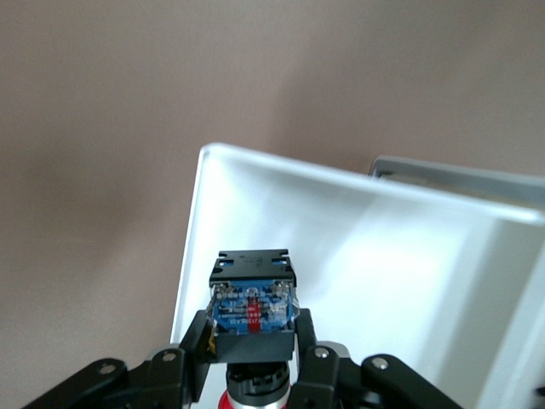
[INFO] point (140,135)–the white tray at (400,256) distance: 26.3 centimetres
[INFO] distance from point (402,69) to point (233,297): 31.1 centimetres
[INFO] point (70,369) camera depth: 37.4 centimetres
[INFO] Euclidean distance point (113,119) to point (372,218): 26.0 centimetres
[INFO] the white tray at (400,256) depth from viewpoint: 23.5 centimetres
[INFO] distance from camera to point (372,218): 23.0 centimetres
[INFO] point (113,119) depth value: 32.0 centimetres
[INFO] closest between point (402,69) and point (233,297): point (233,297)
